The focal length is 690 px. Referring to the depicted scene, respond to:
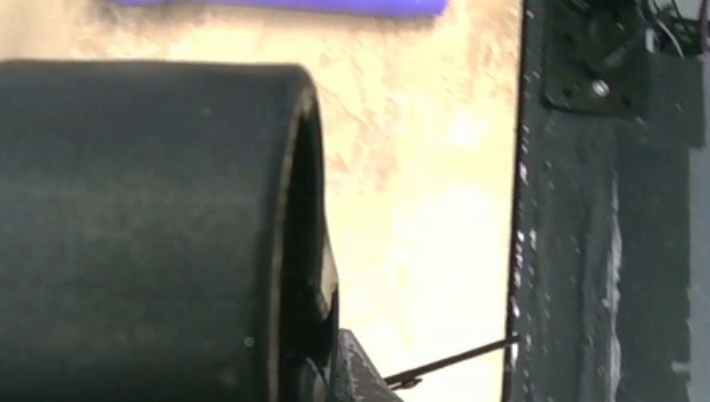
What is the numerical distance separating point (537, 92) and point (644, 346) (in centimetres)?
17.6

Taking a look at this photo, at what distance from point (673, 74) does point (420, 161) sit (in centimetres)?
18.9

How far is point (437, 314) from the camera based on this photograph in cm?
42.5

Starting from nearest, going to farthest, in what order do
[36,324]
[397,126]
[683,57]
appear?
1. [36,324]
2. [397,126]
3. [683,57]

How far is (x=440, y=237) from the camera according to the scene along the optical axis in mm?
438

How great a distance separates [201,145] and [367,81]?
405mm

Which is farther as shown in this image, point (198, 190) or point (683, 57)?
point (683, 57)

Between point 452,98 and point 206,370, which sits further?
point 452,98

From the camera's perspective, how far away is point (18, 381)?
54 millimetres

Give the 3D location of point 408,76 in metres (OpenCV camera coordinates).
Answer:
(0.035, -0.082, 0.465)

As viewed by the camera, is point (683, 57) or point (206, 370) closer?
point (206, 370)

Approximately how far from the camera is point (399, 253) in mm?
431

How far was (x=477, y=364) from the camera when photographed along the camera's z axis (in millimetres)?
420

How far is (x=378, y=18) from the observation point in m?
0.473

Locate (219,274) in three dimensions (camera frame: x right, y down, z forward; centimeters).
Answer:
(-1.1, 0.6, 5.6)

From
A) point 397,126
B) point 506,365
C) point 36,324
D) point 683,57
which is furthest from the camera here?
point 683,57

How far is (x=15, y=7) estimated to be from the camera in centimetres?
43.8

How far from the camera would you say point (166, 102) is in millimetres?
65

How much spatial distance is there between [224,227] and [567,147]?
17.03 inches

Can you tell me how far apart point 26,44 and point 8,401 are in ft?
1.428

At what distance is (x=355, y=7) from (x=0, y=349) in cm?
42.2

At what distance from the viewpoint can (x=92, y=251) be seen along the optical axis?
56 millimetres

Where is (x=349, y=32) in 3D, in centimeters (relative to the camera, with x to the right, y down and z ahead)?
(-0.5, -11.2, 46.7)
